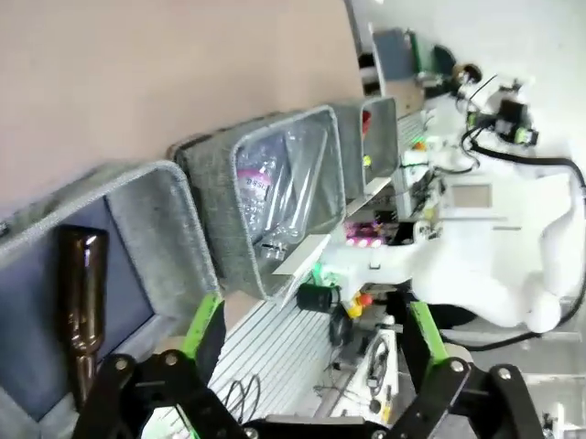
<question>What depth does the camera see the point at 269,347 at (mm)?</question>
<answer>804 millimetres</answer>
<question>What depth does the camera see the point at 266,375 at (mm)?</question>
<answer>795 millimetres</answer>
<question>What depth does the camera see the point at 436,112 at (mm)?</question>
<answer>2519 millimetres</answer>
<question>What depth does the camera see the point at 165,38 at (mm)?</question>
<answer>372 millimetres</answer>
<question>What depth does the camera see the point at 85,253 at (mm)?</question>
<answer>264 millimetres</answer>
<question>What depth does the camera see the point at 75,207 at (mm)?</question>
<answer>196 millimetres</answer>
